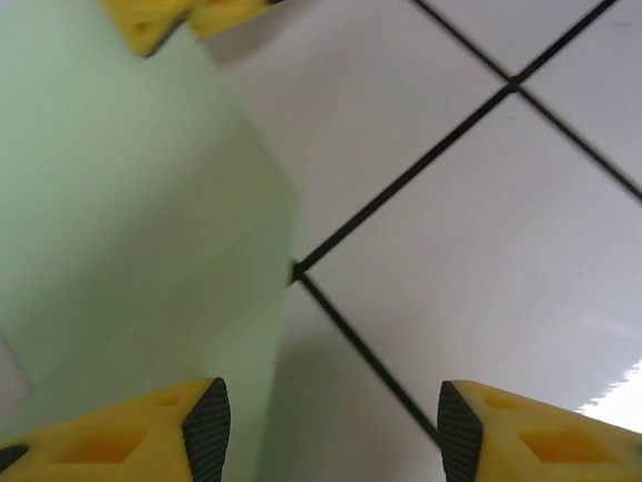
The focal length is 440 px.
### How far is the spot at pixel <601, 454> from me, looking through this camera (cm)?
6.2 cm

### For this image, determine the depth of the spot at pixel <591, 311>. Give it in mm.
135 mm

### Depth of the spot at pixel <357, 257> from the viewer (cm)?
15.0 cm

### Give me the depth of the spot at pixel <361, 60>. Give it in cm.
16.4 cm

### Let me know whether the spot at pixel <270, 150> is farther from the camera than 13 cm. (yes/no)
Yes

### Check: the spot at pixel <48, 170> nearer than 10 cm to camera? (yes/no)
No

